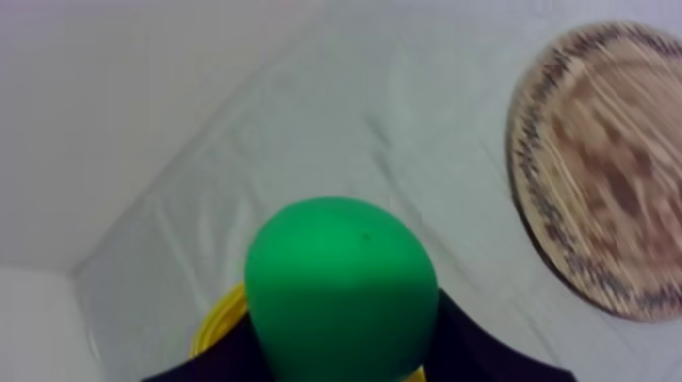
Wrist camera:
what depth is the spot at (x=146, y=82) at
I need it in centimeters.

40.8 centimetres

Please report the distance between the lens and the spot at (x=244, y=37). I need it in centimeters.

44.7 centimetres

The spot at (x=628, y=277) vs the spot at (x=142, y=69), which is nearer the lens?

the spot at (x=628, y=277)

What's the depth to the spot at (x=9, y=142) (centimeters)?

33.2 centimetres

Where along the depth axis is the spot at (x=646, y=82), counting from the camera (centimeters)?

32.6 centimetres

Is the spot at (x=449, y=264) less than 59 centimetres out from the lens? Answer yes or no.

yes

